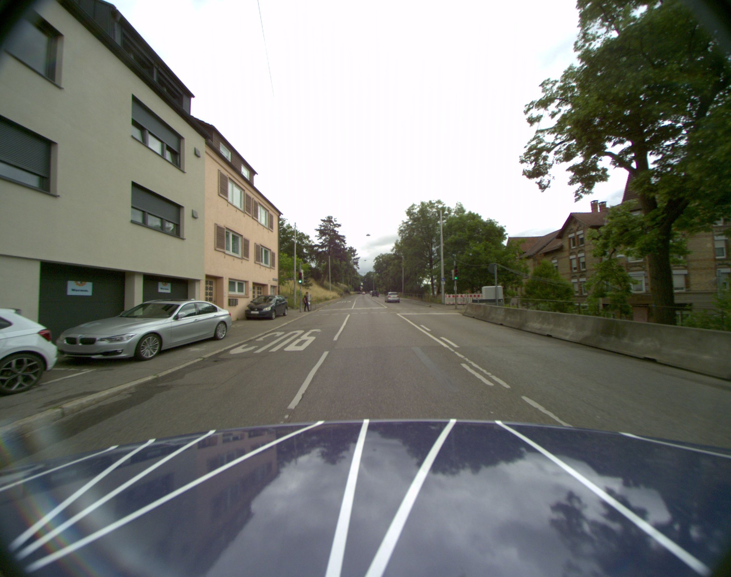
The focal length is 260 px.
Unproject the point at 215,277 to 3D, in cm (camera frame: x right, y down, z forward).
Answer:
(-762, -73, 1293)

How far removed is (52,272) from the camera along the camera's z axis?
670cm

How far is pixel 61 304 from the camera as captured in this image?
272 inches

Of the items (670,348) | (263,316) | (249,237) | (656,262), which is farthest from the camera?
(249,237)

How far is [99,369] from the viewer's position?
5.99 metres

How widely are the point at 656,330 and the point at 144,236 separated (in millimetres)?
17775

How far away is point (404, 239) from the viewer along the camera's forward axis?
1601 inches

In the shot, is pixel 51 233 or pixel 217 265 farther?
pixel 217 265

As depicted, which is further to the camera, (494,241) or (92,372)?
(494,241)

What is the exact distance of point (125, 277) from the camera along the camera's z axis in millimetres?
8551

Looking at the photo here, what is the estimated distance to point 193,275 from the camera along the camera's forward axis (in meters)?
11.0

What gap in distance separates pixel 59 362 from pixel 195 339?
2767mm

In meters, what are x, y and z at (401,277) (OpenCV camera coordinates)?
(7.74, -3.14, 57.29)

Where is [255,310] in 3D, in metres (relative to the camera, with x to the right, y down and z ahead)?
(-6.40, 1.10, 14.74)

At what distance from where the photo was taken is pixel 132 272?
27.3ft

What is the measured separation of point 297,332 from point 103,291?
21.0 ft

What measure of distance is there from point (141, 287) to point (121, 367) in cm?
441

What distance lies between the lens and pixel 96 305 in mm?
7772

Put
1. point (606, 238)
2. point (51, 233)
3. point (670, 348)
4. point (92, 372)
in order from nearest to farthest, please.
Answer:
point (670, 348) → point (92, 372) → point (51, 233) → point (606, 238)

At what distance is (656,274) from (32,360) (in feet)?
52.6

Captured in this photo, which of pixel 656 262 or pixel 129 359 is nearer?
pixel 129 359

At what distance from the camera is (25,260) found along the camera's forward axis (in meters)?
5.79

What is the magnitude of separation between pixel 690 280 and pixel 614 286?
23872 mm
